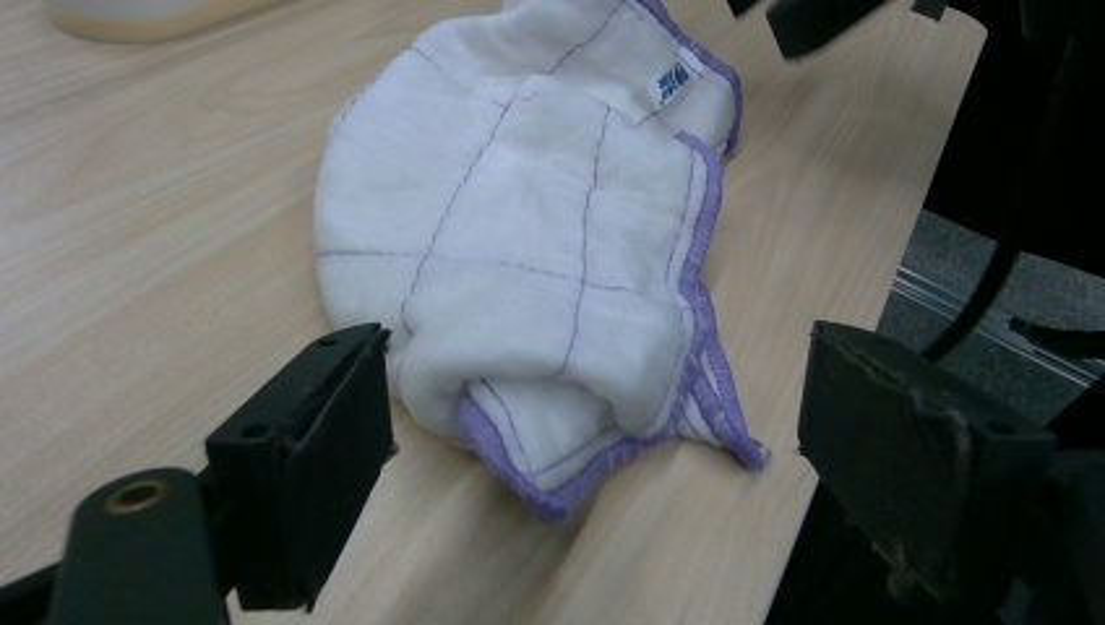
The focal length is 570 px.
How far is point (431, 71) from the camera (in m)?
0.206
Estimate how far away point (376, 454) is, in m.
0.090
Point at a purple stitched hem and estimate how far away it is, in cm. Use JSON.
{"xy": [673, 29], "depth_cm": 23.7}
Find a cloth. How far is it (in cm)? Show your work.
Location: (519, 196)
Edges: (318, 275), (705, 248)
Apparent size = sqrt((705 - 318)^2 + (275 - 248)^2) = 388 px
True size: about 11.6 cm
Depth = focal length * true size / apparent size = 570 * 11.6 / 388 = 17.0 cm
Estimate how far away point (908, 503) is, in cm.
6.9
